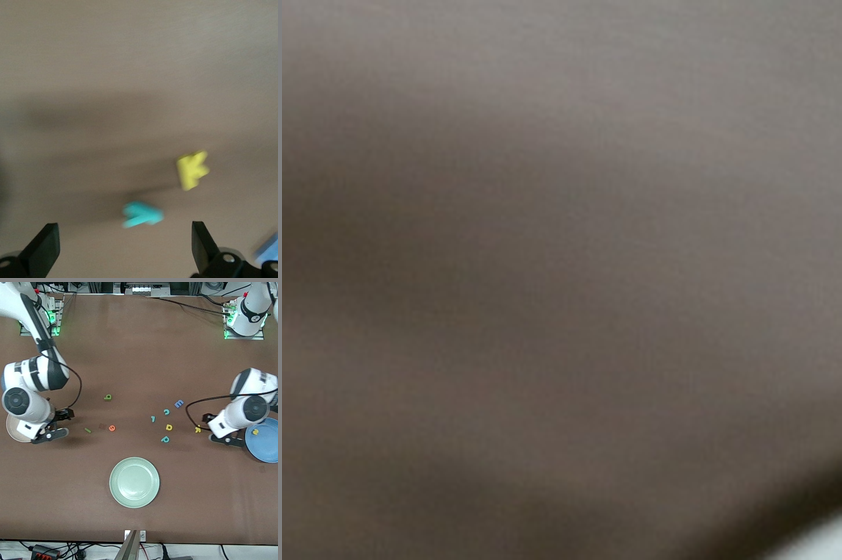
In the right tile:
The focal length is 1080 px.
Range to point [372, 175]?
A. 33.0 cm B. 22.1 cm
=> B. 22.1 cm
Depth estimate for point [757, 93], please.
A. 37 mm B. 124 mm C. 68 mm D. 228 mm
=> D. 228 mm
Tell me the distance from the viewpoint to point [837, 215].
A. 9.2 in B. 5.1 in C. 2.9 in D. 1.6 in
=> A. 9.2 in
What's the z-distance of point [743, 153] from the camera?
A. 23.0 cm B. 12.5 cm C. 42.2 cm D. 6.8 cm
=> A. 23.0 cm
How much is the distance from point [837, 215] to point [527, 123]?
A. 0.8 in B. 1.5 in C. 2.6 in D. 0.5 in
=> C. 2.6 in
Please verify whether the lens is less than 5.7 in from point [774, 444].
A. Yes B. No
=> B. No
